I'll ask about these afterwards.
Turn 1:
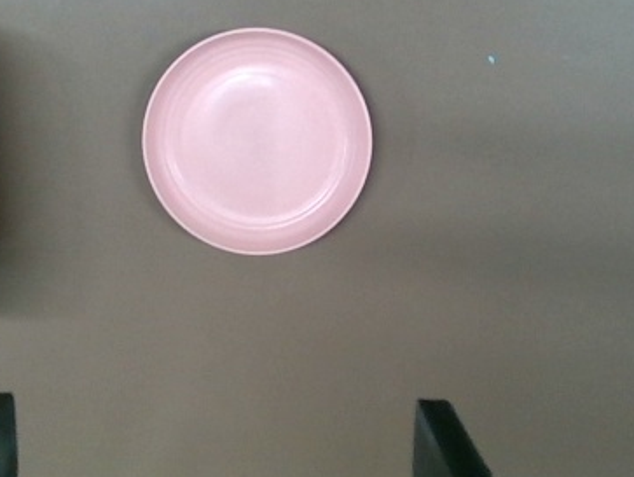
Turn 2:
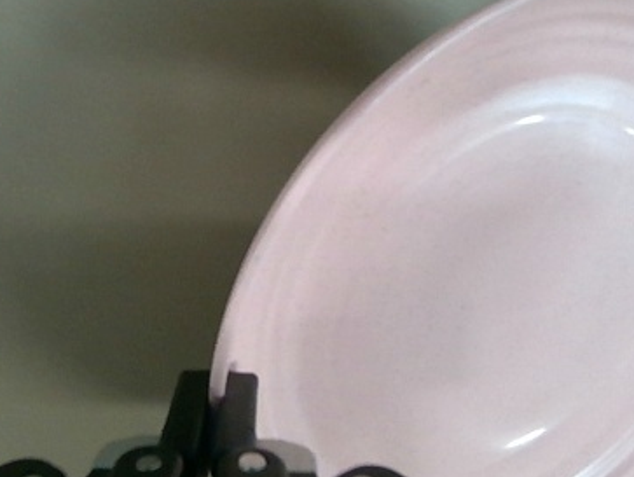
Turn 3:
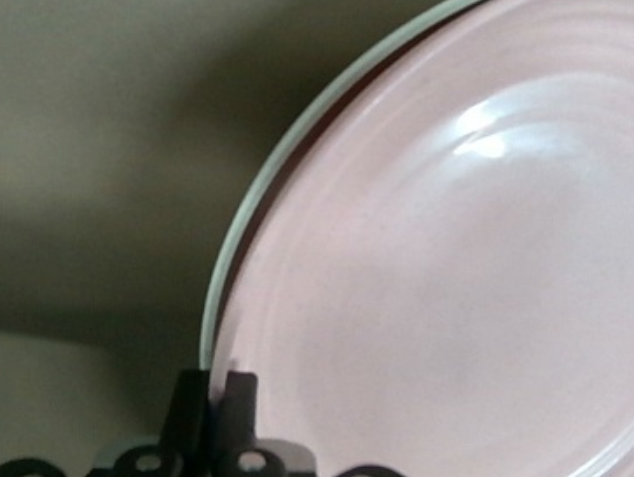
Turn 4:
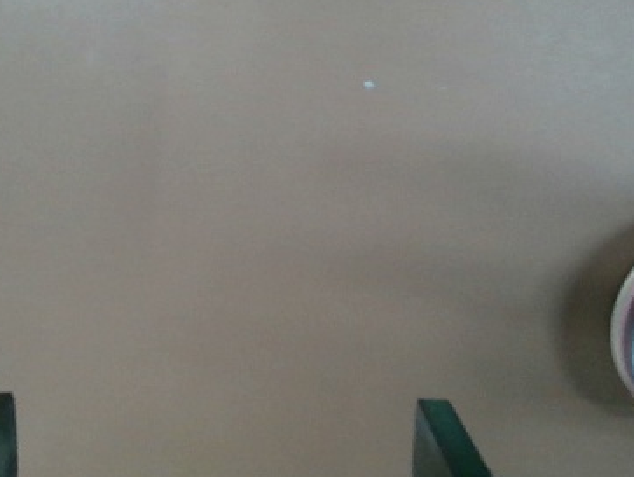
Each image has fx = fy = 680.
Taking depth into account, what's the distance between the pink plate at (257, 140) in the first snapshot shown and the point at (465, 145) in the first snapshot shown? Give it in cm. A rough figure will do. 18 cm
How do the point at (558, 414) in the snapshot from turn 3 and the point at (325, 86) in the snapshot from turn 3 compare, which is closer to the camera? The point at (325, 86) in the snapshot from turn 3
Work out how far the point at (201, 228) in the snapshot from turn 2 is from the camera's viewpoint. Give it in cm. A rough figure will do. 27 cm
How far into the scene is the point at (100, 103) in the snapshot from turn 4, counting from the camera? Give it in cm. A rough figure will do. 57 cm
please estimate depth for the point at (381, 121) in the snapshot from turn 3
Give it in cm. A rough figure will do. 14 cm
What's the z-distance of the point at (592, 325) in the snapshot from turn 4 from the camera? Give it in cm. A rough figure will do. 66 cm
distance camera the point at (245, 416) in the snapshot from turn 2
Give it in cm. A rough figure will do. 14 cm
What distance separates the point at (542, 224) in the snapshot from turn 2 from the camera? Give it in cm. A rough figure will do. 18 cm
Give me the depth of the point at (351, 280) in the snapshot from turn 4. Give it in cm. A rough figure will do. 63 cm
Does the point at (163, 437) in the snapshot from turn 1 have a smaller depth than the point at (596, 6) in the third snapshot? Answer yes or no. No
